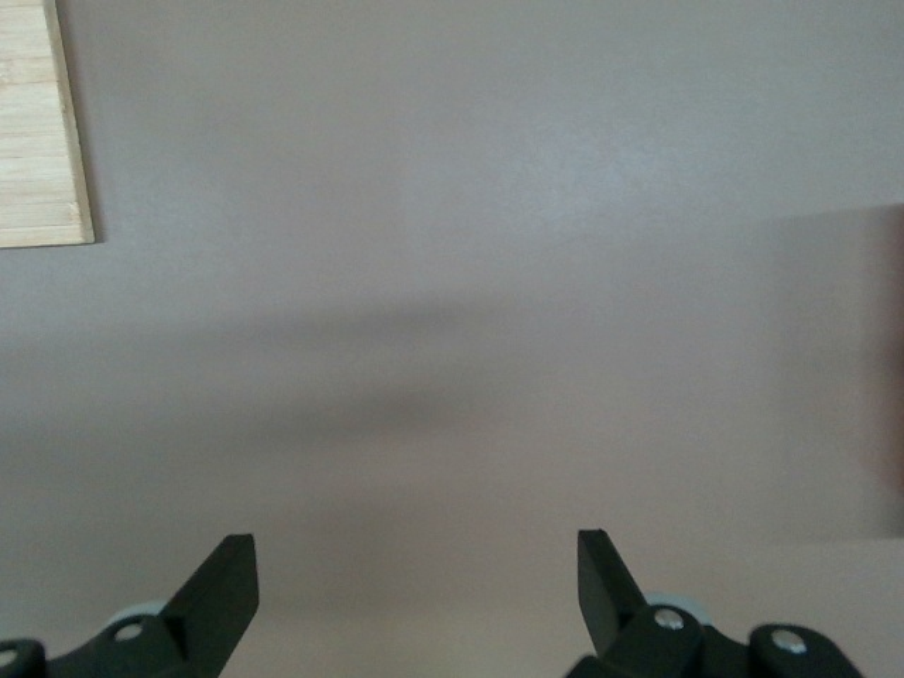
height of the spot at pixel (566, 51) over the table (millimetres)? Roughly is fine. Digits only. 0
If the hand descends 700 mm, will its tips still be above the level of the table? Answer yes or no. No.
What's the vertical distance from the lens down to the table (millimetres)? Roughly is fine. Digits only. 539
